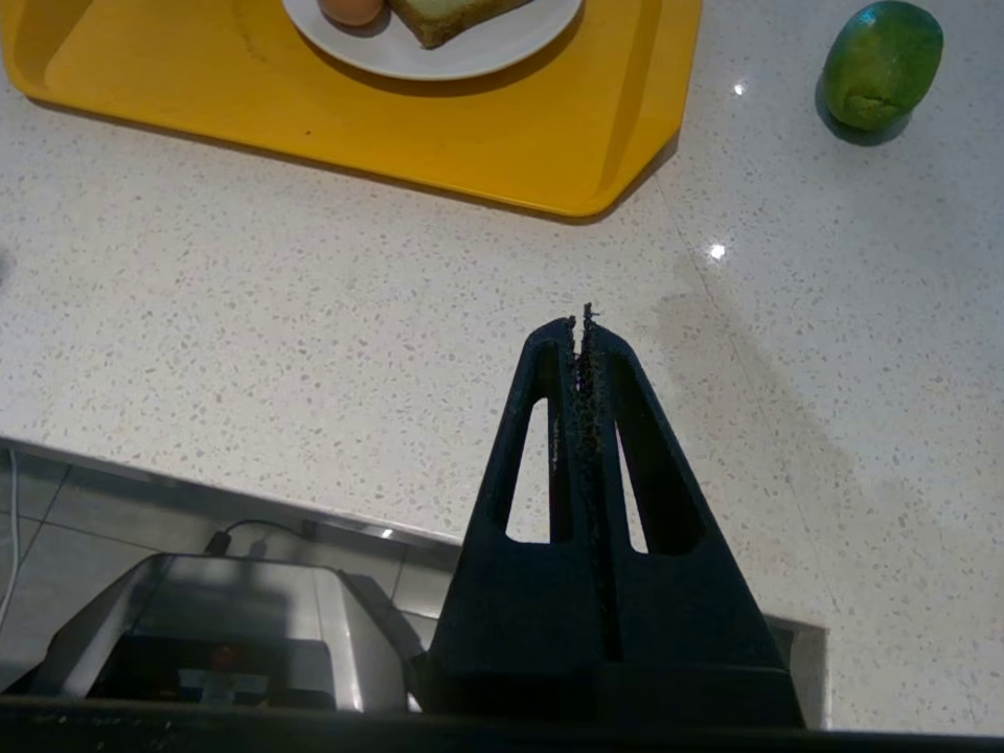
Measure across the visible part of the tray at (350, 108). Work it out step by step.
True span ≈ 36.0 cm
Opposite edges: (73, 108), (682, 108)
Span in pixels = 682 − 73 = 609 px
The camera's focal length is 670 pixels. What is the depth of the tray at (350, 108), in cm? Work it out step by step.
Depth = focal length × true span ÷ span in pixels = 670 × 36.0 ÷ 609 = 39.6 cm
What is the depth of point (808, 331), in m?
0.368
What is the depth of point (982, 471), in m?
0.341
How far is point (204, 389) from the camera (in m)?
0.342
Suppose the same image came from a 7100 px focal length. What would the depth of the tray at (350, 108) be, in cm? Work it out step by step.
Depth = focal length × true span ÷ span in pixels = 7100 × 36.0 ÷ 609 = 419.7 cm
